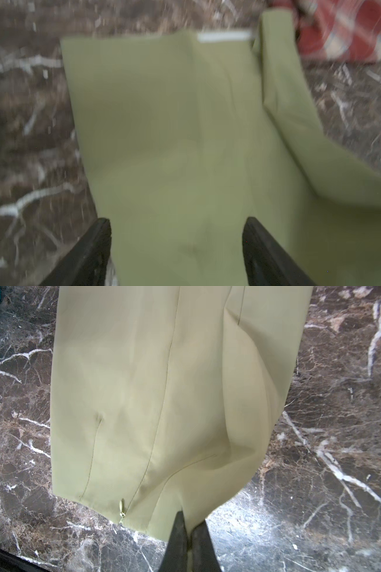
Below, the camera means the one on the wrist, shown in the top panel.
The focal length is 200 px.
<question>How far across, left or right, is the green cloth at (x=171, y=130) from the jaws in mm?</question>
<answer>Left by 3 mm</answer>
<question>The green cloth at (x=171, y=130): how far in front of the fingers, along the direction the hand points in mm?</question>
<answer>Approximately 176 mm</answer>
